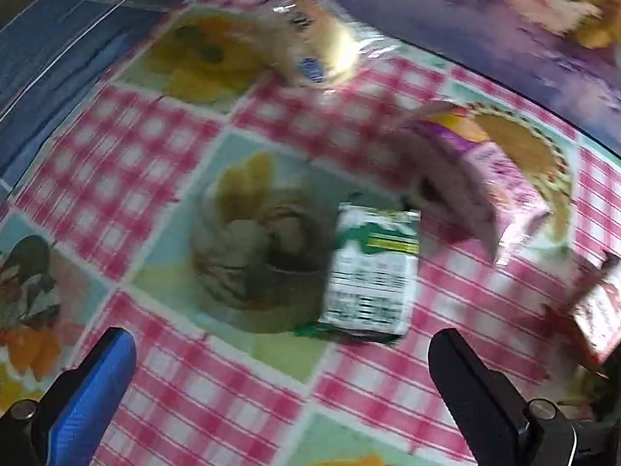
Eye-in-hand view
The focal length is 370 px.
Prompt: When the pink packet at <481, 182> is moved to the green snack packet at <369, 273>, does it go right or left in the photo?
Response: left

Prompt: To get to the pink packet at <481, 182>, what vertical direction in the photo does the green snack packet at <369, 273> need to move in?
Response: up

